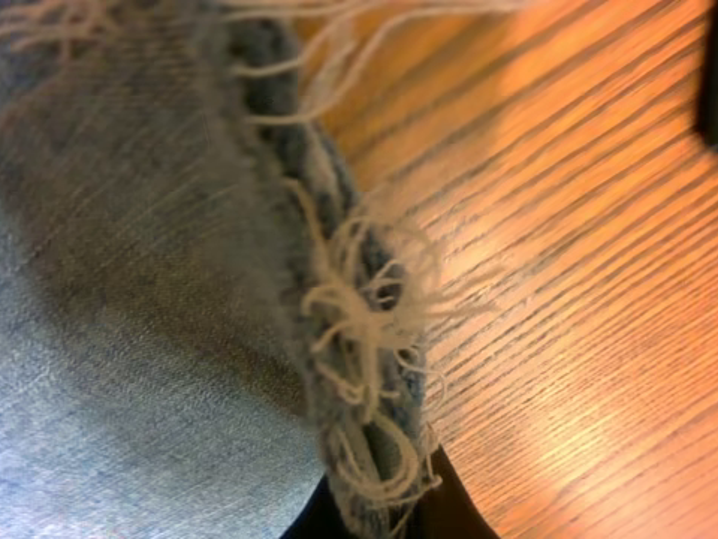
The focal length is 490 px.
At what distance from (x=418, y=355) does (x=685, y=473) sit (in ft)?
0.411

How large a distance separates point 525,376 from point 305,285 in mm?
71

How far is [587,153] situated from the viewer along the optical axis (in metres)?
0.109

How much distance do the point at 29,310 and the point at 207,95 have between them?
62 millimetres

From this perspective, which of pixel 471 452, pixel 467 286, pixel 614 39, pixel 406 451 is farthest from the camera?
pixel 471 452

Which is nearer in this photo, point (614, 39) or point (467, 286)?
point (614, 39)

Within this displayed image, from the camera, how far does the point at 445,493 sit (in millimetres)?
63

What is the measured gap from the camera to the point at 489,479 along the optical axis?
155 millimetres

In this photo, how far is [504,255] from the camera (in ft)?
0.389

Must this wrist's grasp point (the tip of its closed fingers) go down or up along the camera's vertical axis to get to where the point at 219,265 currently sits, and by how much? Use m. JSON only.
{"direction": "up", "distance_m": 0.035}

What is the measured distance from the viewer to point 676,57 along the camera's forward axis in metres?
0.101

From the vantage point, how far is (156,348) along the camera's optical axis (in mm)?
117

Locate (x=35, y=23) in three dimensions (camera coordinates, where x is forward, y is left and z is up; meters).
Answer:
(0.085, 0.055, 0.042)

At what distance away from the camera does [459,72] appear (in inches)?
3.84

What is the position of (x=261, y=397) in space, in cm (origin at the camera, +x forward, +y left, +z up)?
(12.7, 2.5, -3.3)

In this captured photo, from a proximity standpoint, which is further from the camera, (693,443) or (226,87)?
(693,443)

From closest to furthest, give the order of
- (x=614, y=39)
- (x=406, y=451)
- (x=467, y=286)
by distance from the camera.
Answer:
(x=406, y=451) < (x=614, y=39) < (x=467, y=286)

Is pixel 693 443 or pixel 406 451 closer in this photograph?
pixel 406 451

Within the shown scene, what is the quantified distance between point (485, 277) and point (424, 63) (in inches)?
2.09

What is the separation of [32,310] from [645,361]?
162mm

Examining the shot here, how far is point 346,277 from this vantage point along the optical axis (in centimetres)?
11.1

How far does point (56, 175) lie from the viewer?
0.318ft

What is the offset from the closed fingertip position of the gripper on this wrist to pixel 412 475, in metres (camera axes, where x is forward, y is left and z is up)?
(-0.026, -0.002, 0.005)

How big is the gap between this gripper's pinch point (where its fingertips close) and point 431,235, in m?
0.048

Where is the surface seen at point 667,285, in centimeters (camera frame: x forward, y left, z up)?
(13.0, -8.6, -0.4)

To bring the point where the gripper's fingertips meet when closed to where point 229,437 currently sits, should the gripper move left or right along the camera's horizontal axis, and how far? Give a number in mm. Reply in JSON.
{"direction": "left", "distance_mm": 40}

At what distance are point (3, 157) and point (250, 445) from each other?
8.8 centimetres
